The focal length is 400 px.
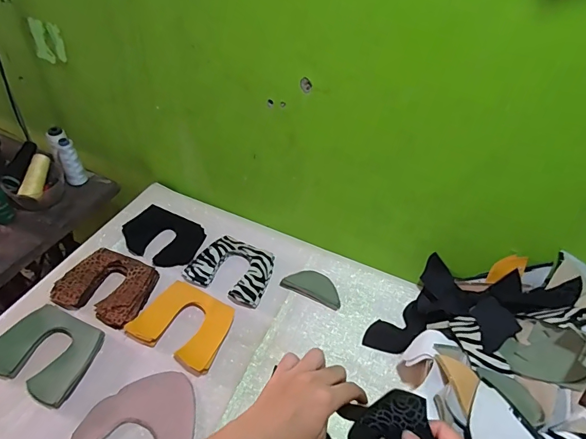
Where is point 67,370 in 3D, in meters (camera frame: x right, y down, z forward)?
(-0.355, 0.238, 0.601)

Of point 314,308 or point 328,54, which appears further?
point 314,308

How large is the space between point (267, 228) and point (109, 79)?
46.8cm

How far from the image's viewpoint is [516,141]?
57.1 cm

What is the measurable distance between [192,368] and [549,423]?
48.4cm

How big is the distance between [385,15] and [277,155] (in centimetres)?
29.7

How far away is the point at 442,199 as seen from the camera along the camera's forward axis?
26.37 inches

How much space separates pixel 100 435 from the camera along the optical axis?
547 mm

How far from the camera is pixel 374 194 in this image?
731 millimetres

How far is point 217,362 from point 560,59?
25.02 inches

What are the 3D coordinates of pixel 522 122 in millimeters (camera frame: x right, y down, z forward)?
(306, -128, 553)

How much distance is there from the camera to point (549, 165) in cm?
56.6

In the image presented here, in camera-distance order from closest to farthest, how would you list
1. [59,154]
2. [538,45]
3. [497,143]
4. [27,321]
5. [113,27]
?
[538,45] → [497,143] → [27,321] → [113,27] → [59,154]

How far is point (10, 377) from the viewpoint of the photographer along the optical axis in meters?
0.59

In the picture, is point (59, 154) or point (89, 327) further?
point (59, 154)

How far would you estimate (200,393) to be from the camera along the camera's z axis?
2.000 ft

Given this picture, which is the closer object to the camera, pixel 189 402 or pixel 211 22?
pixel 189 402

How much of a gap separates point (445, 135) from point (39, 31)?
2.756ft

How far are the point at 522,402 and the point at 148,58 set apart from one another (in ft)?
2.71

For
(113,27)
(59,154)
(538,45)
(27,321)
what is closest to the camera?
(538,45)

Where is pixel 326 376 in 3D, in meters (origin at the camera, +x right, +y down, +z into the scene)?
(0.033, 0.156, 0.390)

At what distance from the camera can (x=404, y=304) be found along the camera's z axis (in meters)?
0.76

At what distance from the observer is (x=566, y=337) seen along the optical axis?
1.739 feet
